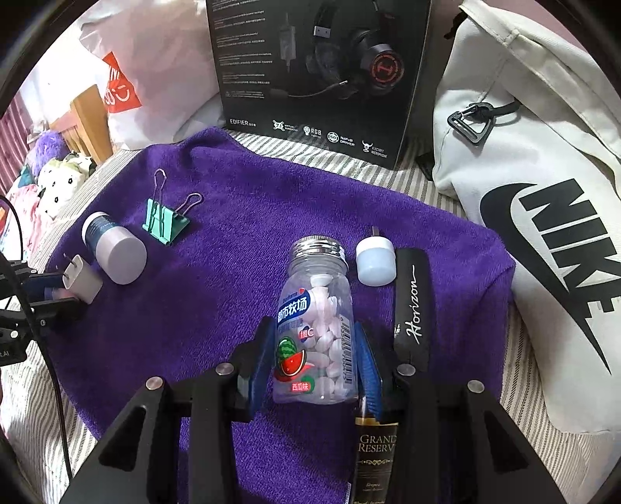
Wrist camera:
Q1. Which would the camera see as farther away: point (406,157) or point (427,246)?
A1. Point (406,157)

Q2. Camera-to-point (452,85) range?
A2. 129 mm

Q3. Find the depth of point (257,209).
A3. 173 mm

